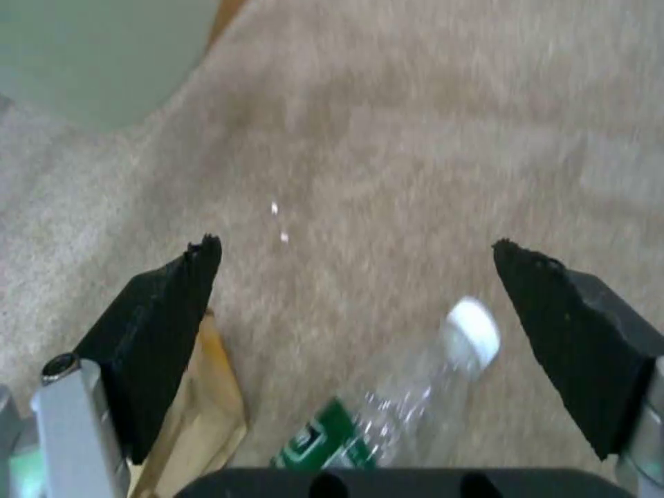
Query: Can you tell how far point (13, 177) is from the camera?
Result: 0.511 meters
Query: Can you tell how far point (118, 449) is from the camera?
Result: 0.071 meters
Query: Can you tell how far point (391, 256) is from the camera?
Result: 0.280 meters
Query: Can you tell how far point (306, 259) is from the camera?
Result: 0.301 meters
